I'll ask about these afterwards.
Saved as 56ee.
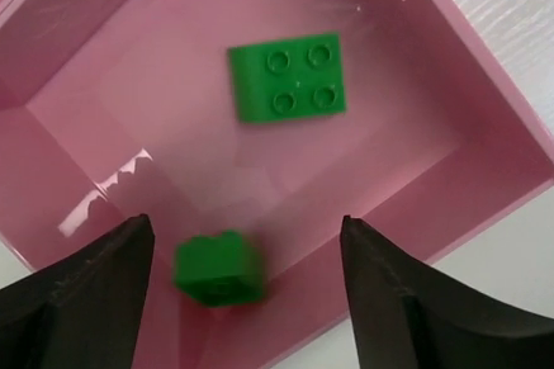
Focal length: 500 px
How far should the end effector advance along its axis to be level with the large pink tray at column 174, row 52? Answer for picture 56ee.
0.098 m more.
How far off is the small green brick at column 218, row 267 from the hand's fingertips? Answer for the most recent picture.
0.070 m away.
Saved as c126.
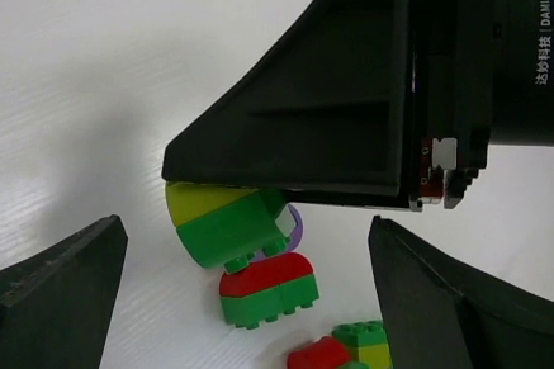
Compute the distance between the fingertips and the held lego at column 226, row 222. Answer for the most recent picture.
About 0.021 m.
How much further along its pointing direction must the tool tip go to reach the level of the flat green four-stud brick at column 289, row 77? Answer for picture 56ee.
Looks like 0.072 m.
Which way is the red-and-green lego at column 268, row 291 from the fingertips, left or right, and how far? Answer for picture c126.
Approximately 0.008 m to the right.
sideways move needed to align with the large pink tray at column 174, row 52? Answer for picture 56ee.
About 0.033 m to the left.
